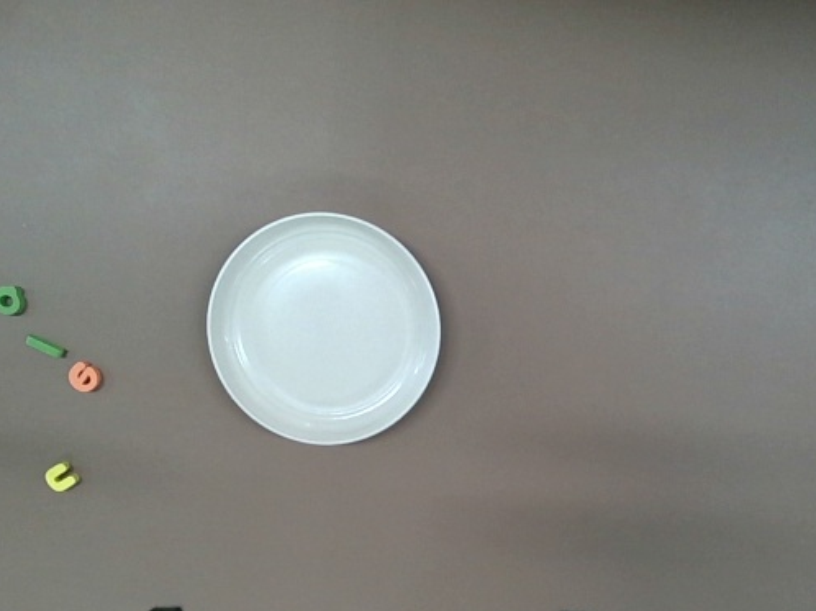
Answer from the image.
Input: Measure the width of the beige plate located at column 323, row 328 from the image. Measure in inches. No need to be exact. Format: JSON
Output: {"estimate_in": 8}
